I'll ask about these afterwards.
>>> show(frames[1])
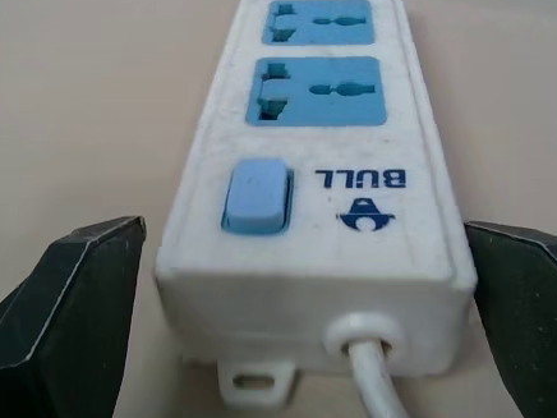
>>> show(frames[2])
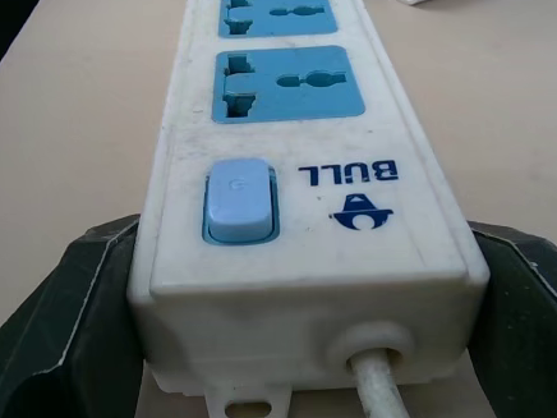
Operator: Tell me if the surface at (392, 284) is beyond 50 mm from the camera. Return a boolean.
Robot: True
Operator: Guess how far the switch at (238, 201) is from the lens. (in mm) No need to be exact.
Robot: 79 mm
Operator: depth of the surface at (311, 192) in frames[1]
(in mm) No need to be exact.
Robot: 95 mm
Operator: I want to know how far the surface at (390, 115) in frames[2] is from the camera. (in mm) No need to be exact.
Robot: 102 mm
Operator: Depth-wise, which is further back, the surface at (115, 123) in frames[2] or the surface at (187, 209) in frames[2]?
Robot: The surface at (115, 123) in frames[2]
